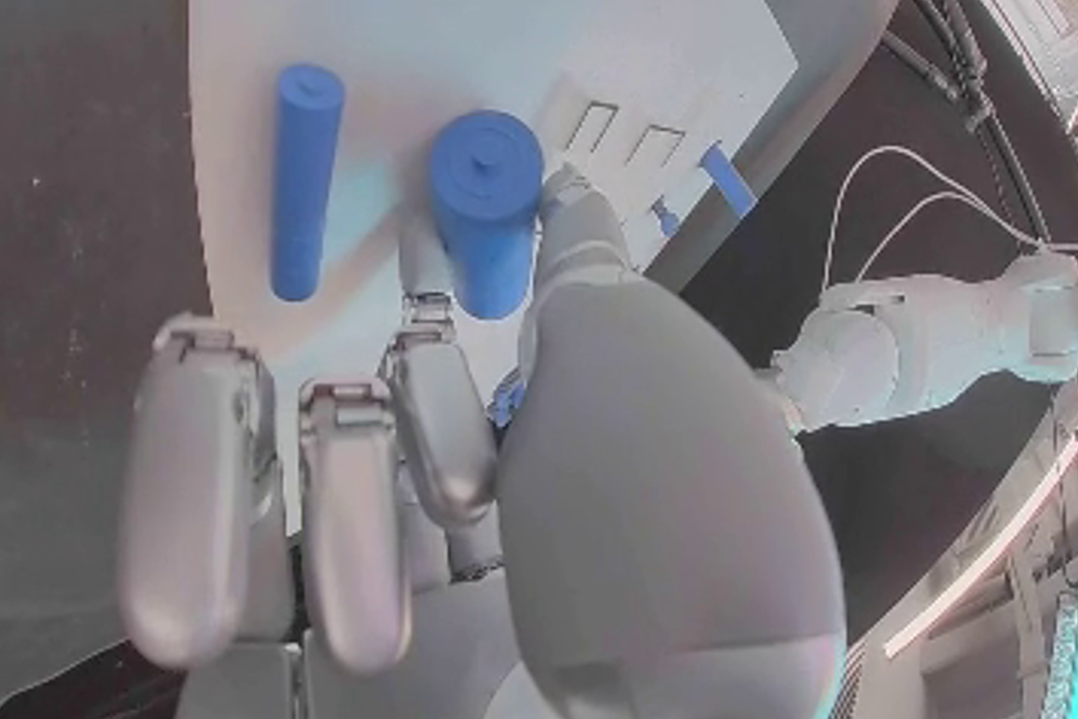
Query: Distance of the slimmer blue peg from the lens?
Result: Approximately 8.0 centimeters.
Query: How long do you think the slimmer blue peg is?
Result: Approximately 4.9 centimeters.
